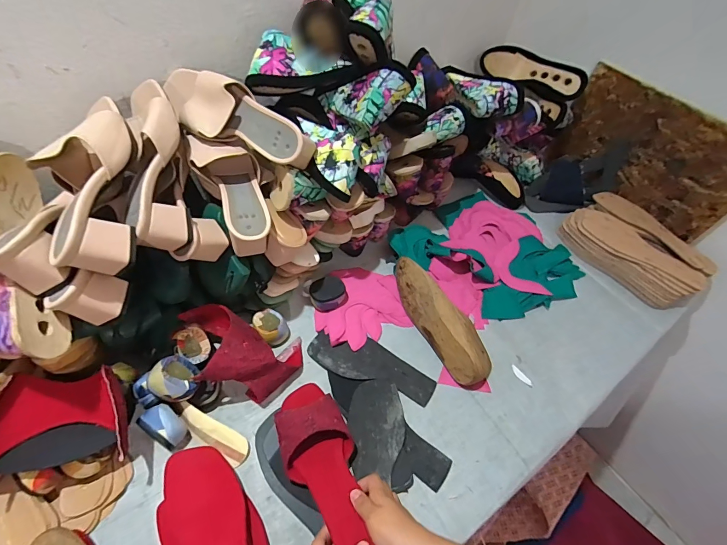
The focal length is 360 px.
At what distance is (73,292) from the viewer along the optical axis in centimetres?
38.2

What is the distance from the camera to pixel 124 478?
47.2cm

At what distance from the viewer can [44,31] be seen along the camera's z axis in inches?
16.68

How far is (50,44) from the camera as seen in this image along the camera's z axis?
1.422ft

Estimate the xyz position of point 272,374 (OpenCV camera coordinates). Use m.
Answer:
(-0.133, 0.149, 0.525)

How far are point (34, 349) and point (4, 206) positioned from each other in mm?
181

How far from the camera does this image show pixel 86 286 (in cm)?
39.3

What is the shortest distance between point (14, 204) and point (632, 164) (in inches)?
42.60

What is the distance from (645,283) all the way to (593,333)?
17.1 centimetres

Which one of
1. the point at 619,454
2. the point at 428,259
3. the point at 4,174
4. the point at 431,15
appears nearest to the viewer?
the point at 4,174

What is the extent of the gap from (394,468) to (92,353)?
1.446 ft

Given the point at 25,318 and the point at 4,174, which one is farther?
the point at 4,174

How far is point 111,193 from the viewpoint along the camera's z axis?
47.2 cm

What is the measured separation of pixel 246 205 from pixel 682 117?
2.708ft

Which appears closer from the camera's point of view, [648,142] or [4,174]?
[4,174]

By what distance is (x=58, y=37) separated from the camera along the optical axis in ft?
1.421

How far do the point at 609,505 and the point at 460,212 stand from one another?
1.091 meters

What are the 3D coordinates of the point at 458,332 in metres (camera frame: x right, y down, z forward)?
(0.151, 0.095, 0.572)

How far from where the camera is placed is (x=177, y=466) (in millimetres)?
443

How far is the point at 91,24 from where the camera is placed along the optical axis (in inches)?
17.40

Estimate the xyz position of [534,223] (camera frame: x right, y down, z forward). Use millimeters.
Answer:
(394, -112, 825)

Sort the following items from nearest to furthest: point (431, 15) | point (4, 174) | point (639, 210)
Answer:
point (4, 174)
point (639, 210)
point (431, 15)

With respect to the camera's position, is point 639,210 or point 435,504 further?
point 639,210
